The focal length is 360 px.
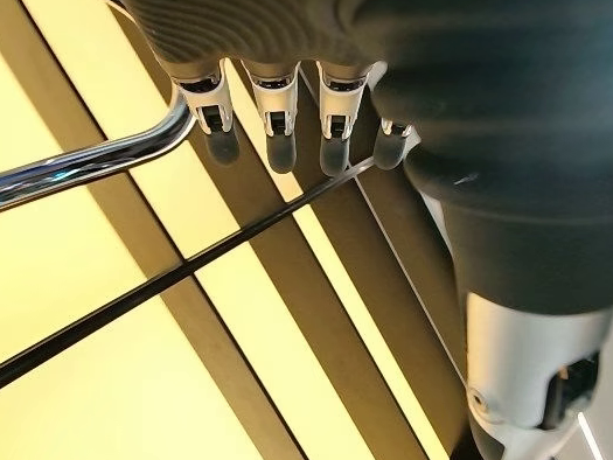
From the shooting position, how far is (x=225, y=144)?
16.8 cm

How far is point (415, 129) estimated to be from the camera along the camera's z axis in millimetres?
60

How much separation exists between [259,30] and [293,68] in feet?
0.205

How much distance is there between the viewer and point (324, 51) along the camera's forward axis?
0.063 metres

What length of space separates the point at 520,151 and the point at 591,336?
0.036 metres

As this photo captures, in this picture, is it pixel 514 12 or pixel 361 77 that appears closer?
pixel 514 12

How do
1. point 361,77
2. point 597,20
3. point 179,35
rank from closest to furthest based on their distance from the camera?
point 597,20 → point 179,35 → point 361,77

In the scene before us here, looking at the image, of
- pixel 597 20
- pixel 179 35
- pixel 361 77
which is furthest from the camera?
pixel 361 77

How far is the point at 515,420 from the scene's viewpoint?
7.3 centimetres

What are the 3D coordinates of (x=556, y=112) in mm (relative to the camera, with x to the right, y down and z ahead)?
(31, -15, 48)

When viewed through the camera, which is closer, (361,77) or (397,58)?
(397,58)

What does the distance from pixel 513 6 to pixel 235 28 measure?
1.70 inches

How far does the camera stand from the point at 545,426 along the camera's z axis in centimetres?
7.2

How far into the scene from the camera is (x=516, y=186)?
0.174ft

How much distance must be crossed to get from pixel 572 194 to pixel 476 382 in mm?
44

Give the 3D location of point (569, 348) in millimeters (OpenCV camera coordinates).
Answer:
(45, 20, 63)

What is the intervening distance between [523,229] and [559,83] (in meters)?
0.020

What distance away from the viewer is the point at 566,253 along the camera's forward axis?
0.055 m

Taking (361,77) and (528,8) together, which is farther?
(361,77)

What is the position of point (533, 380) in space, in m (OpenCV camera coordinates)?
(0.042, 0.028, 0.067)

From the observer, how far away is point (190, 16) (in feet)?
0.219

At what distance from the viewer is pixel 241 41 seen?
2.69 inches

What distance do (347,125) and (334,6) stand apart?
0.351 ft
